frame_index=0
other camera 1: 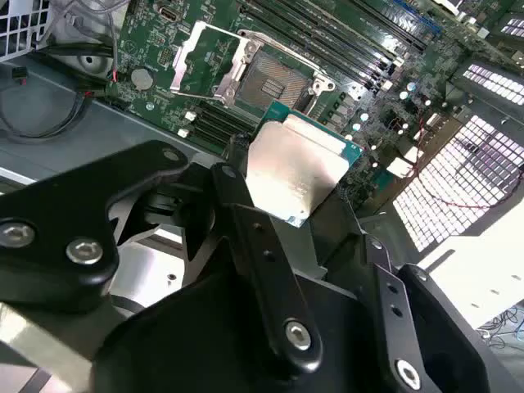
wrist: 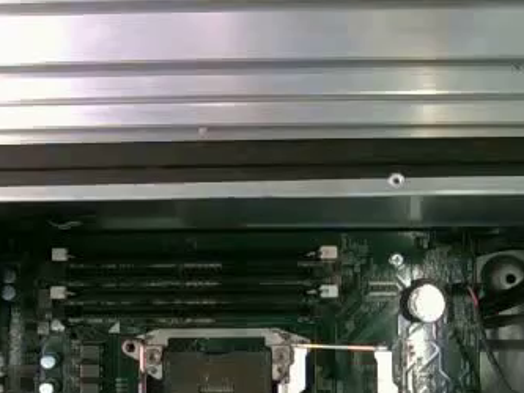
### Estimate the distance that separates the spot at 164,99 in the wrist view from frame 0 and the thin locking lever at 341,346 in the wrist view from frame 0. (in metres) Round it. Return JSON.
{"answer_m": 0.18}

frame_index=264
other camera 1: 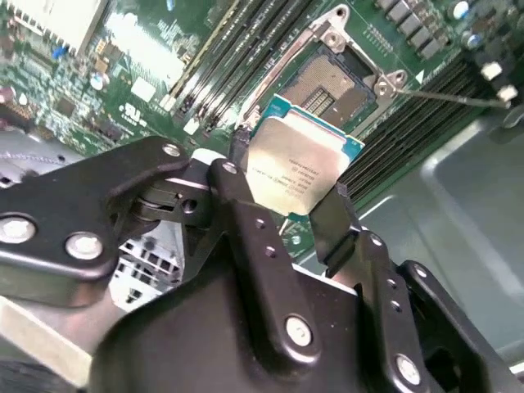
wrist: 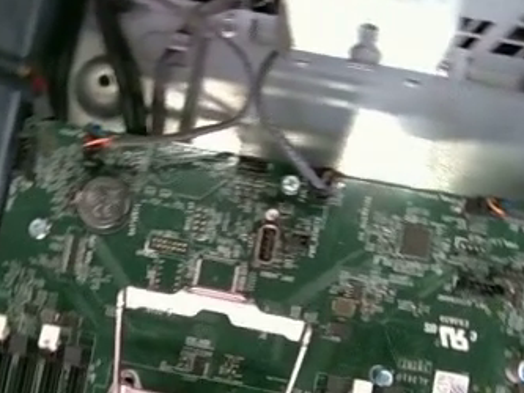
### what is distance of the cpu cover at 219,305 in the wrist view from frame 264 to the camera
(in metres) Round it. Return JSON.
{"answer_m": 0.24}

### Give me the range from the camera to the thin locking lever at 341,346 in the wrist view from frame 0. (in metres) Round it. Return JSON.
{"answer_m": 0.34}

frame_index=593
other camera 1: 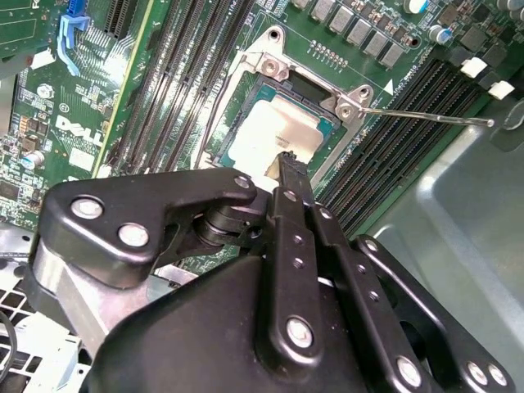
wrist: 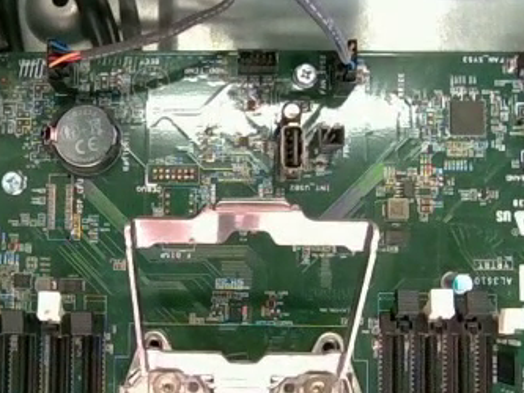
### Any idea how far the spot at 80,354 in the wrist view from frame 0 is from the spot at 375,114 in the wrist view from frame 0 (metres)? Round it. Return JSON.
{"answer_m": 0.22}

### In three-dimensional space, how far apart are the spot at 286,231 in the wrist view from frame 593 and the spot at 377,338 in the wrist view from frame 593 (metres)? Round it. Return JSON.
{"answer_m": 0.07}

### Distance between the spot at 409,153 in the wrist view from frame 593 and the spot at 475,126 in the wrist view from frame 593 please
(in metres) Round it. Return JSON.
{"answer_m": 0.02}

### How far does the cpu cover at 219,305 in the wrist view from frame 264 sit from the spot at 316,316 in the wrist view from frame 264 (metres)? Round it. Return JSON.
{"answer_m": 0.04}

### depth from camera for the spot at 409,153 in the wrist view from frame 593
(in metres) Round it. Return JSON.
{"answer_m": 0.21}

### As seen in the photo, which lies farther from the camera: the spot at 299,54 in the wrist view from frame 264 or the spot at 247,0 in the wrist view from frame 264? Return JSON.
{"answer": "spot at 247,0 in the wrist view from frame 264"}

